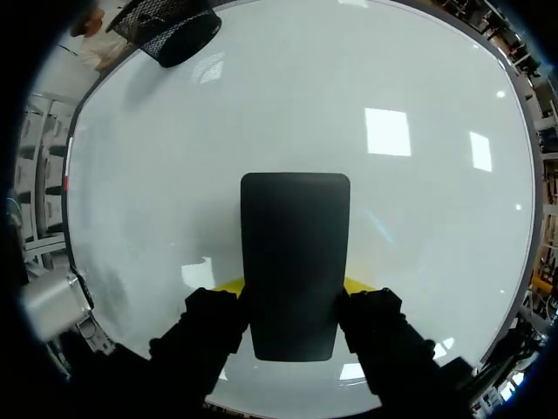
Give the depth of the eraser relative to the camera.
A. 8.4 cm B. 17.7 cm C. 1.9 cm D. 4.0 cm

A

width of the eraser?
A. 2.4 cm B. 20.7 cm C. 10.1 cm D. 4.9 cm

D

